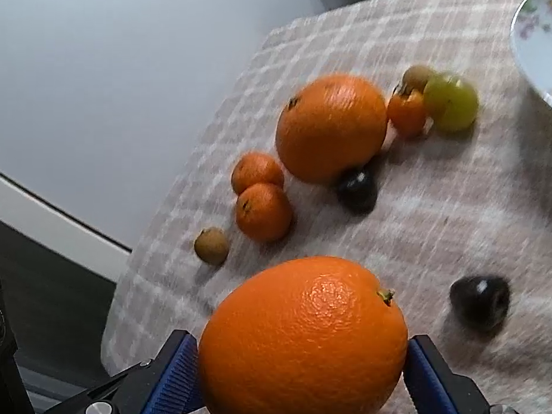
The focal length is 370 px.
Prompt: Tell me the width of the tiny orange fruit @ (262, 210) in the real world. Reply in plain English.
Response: The tiny orange fruit @ (262, 210): about 3.7 cm.

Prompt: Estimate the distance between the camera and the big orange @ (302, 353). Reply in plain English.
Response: 10.1 cm.

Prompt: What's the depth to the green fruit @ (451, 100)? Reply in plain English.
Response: 18.0 cm from the camera.

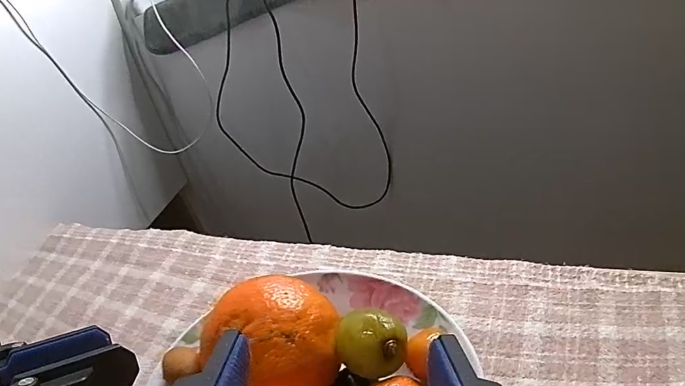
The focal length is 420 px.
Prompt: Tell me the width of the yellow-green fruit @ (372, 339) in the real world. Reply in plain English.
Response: The yellow-green fruit @ (372, 339): about 3.1 cm.

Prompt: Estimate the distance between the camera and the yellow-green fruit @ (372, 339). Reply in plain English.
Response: 18.0 cm.

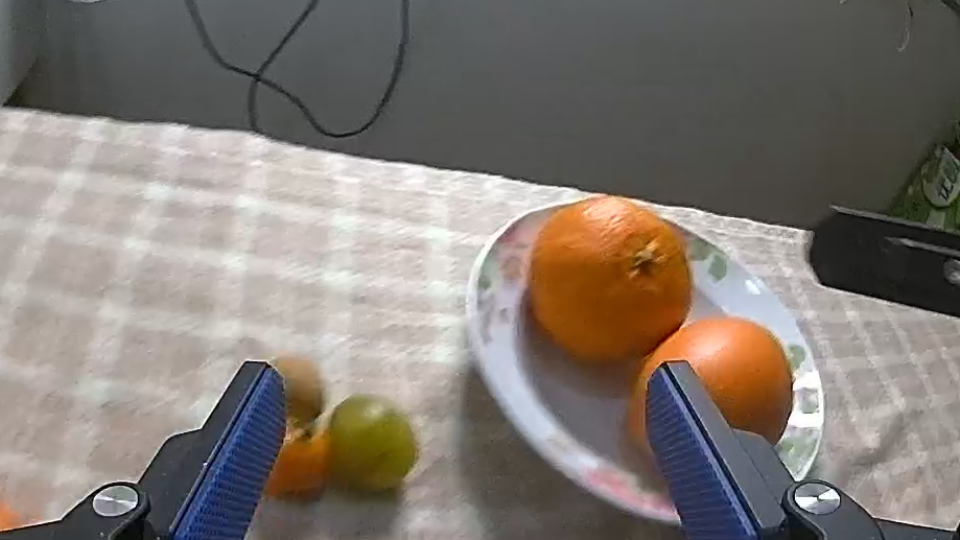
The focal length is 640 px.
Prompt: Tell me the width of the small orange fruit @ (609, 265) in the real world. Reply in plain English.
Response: The small orange fruit @ (609, 265): about 7.0 cm.

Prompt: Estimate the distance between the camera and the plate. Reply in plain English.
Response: 26.4 cm.

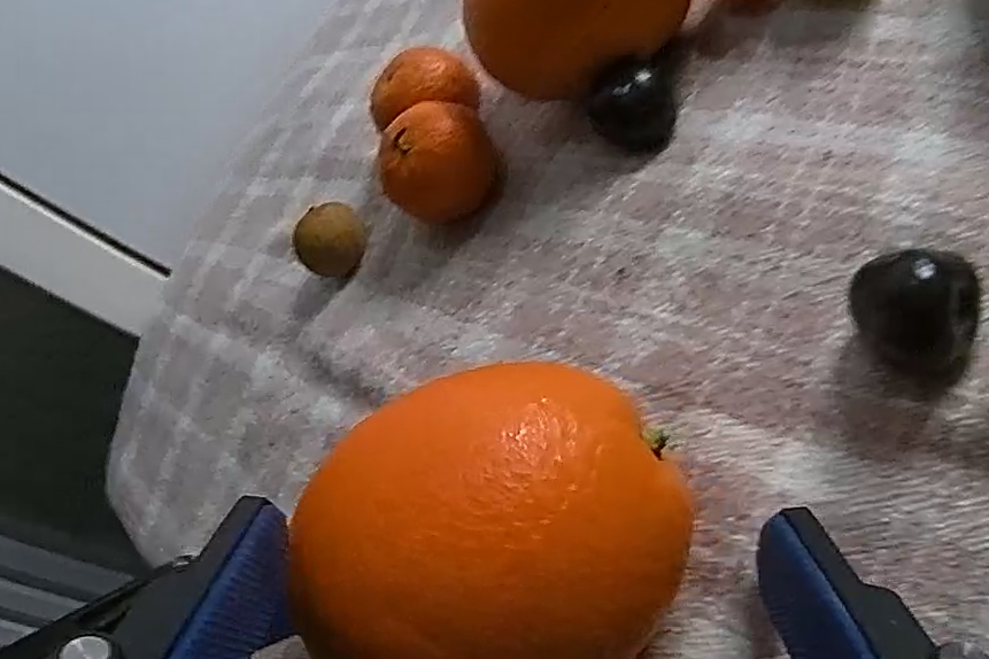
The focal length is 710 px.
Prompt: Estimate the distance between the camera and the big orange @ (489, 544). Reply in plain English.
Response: 10.4 cm.

